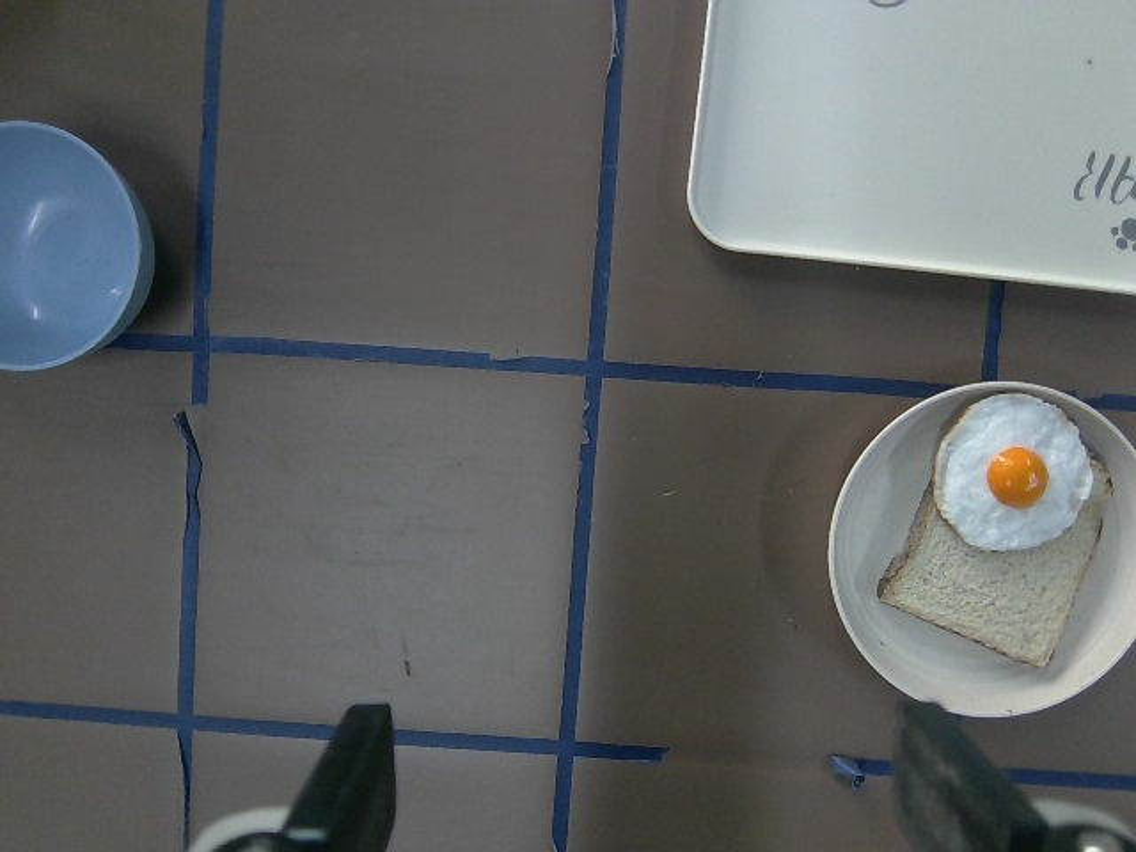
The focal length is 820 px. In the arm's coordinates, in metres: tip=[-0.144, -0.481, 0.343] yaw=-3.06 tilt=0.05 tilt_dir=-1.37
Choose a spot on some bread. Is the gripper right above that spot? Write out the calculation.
Bread: pixel (1007, 602)
Where the gripper would land: (597, 491)
Offset right in the image ≈ 0.243 m
Offset up in the image ≈ -0.066 m
Image right, in the arm's axes = (cos(yaw), sin(yaw)) = (cos(-3.06), sin(-3.06)) = (-0.997, -0.082)
Image up, in the arm's axes = (-sin(yaw), cos(yaw)) = (0.082, -0.997)
Move = offset right * image right + offset up * image up = 0.243 * (-0.997, -0.082) + (-0.066) * (0.082, -0.997) = (-0.248, 0.046) m
Goal = tip + move = (-0.144, -0.481) + (-0.248, 0.046) = (-0.392, -0.435) m
Length of the move = sqrt((-0.248)^2 + 0.046^2) = 0.252 m
Lined up (within 0.02 m)? 0.252 >= 0.02, so no
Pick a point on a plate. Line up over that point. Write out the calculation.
Plate: pixel (925, 661)
Where the gripper would land: (597, 491)
Offset right in the image ≈ 0.200 m
Offset up in the image ≈ -0.106 m
Image right, in the arm's axes = (cos(yaw), sin(yaw)) = (cos(-3.06), sin(-3.06)) = (-0.997, -0.082)
Image up, in the arm's axes = (-sin(yaw), cos(yaw)) = (0.082, -0.997)
Move = offset right * image right + offset up * image up = 0.200 * (-0.997, -0.082) + (-0.106) * (0.082, -0.997) = (-0.208, 0.089) m
Goal = tip + move = (-0.144, -0.481) + (-0.208, 0.089) = (-0.352, -0.392) m
Length of the move = sqrt((-0.208)^2 + 0.089^2) = 0.226 m
Lined up before moving (within 0.02 m)? 0.226 >= 0.02, so no
